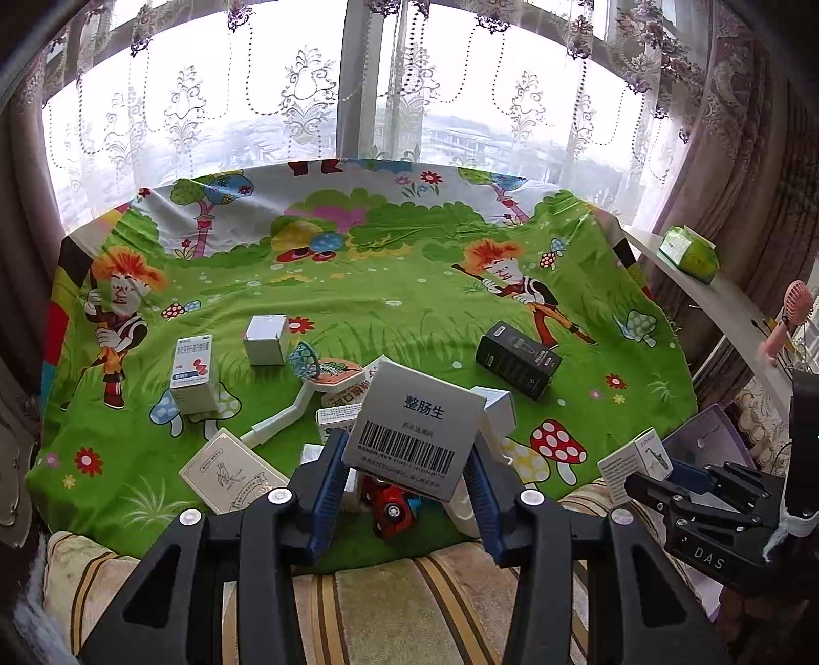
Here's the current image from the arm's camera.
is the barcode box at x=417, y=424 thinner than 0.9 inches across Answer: No.
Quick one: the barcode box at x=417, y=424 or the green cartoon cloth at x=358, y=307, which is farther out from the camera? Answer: It would be the green cartoon cloth.
